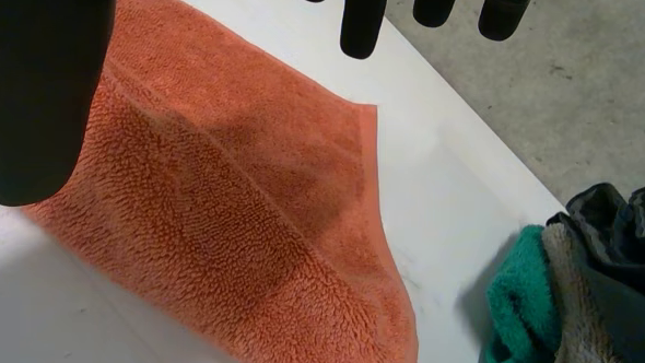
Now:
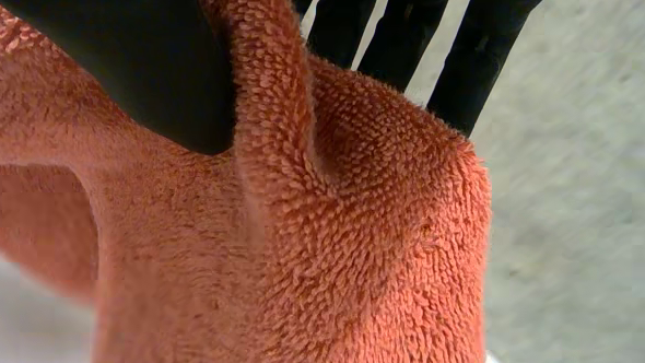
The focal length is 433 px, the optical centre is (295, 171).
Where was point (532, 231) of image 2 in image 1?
[589, 20]
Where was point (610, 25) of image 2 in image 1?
out of view
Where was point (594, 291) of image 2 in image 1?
[642, 87]
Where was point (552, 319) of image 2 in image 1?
[587, 118]
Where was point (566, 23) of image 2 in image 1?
out of view
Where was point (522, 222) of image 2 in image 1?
[579, 10]
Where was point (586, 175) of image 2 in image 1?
out of view
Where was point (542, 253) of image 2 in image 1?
[594, 46]
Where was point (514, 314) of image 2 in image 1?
[547, 113]
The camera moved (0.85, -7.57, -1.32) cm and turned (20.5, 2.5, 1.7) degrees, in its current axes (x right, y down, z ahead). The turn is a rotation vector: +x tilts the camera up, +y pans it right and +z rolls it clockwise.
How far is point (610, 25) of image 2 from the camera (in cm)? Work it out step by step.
Match in image 1: out of view, so can't triangulate
Estimated depth: about 50.4 cm
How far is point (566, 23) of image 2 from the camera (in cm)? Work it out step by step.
Match in image 1: out of view, so can't triangulate
Estimated depth: about 52.3 cm
